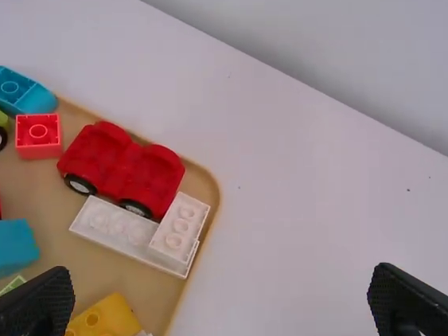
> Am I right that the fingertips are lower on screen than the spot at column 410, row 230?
Yes.
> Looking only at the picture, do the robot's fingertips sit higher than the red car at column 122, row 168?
No.
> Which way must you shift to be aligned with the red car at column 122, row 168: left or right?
Going by the photo, left.
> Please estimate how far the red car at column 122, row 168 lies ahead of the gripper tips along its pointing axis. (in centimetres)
I'd say 16.1 centimetres.
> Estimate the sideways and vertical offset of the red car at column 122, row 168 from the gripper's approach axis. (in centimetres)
It's 8.2 centimetres to the left and 3.9 centimetres down in the gripper's frame.
